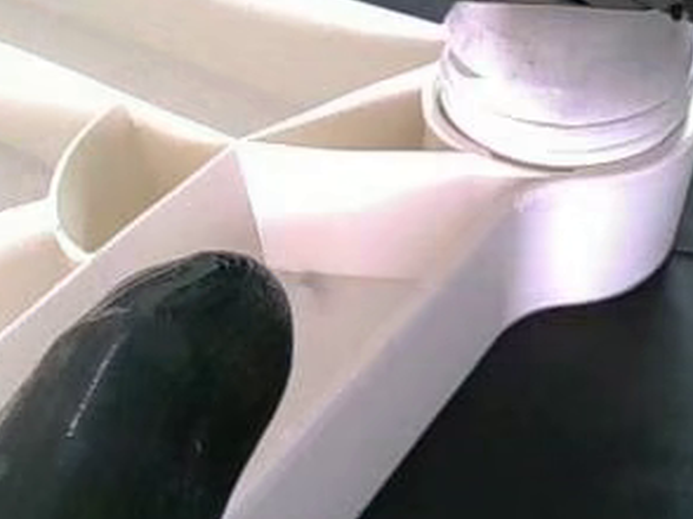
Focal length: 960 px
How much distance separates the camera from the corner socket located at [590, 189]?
~7.4 inches
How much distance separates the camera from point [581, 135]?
~7.2 inches
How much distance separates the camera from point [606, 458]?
~7.1 inches
